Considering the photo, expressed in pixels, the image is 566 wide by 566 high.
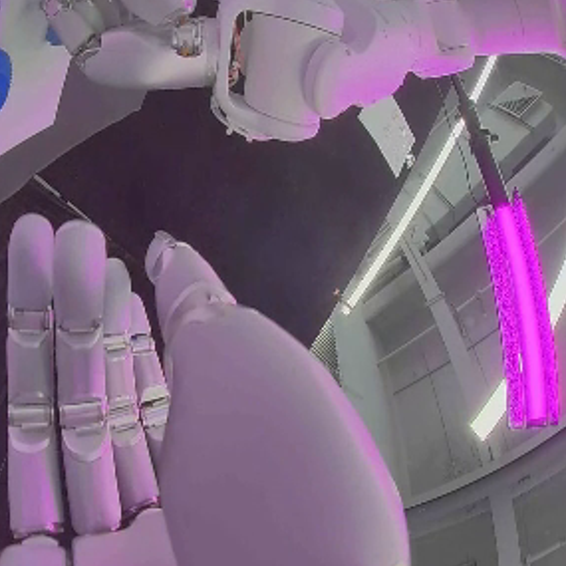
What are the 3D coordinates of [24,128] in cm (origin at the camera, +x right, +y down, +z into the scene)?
(-28.2, -16.8, 20.2)

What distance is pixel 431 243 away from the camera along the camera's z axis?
317.2 centimetres

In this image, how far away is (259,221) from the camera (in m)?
1.080

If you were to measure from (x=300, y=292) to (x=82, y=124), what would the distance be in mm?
1001

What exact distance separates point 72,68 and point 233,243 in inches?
32.77

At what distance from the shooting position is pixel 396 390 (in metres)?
2.806

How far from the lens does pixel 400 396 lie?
2.757m

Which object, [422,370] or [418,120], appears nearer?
[418,120]

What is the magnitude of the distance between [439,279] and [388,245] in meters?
0.873

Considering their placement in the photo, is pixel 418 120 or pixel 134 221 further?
pixel 418 120

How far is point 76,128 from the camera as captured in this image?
0.341 meters

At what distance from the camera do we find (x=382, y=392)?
2.768 metres

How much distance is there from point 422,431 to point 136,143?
2.951m

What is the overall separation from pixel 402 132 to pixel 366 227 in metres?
0.423

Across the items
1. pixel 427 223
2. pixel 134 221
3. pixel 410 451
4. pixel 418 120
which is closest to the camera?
pixel 134 221

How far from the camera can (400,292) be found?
2970 millimetres

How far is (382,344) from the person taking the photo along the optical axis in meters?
3.028

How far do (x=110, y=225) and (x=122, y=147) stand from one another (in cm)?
23.5

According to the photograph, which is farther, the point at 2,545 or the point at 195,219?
the point at 195,219

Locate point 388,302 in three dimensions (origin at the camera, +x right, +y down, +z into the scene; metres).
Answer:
(1.216, 0.148, 3.043)

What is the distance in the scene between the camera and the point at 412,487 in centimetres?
219.4

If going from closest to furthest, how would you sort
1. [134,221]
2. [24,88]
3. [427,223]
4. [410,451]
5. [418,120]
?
1. [24,88]
2. [134,221]
3. [418,120]
4. [410,451]
5. [427,223]

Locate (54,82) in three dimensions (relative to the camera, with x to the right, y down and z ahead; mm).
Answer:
(-253, -217, 219)
